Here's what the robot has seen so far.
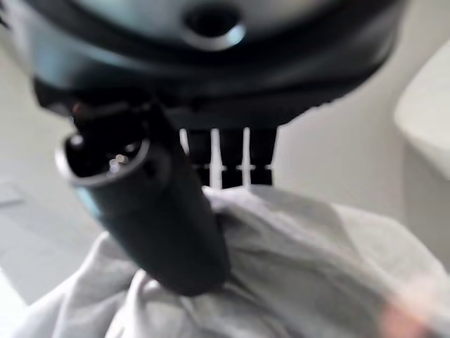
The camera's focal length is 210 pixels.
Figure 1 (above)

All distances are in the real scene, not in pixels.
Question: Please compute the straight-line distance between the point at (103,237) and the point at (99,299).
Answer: 2.8 centimeters.

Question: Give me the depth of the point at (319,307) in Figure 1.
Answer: 8.9 centimeters.

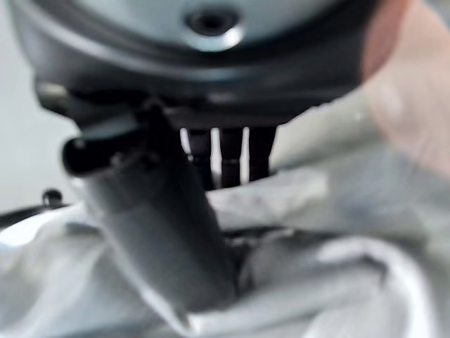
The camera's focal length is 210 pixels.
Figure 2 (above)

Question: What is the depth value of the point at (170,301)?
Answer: 9.8 centimeters.

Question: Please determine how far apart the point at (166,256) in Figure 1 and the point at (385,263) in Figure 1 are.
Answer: 9.5 centimeters.

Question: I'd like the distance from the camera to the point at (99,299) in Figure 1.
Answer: 9.5 centimeters.

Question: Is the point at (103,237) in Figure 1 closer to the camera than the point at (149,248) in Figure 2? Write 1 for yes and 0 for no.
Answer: 0

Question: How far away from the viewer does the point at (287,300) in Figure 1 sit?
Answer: 9.0 centimeters.

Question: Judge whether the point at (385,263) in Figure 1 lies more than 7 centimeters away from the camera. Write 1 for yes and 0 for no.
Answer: 1

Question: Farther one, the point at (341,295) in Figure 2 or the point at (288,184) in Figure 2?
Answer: The point at (288,184) in Figure 2.

